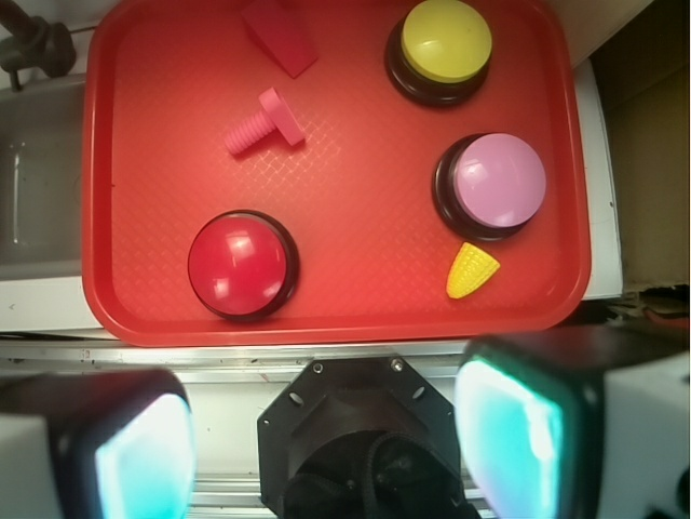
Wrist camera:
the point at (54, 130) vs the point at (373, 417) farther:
point at (54, 130)
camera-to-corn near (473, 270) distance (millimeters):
270
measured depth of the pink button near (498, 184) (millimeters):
261
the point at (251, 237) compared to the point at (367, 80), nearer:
point at (251, 237)
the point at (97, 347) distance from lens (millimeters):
284
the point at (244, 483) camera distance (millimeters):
280
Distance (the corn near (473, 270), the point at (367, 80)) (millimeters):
178
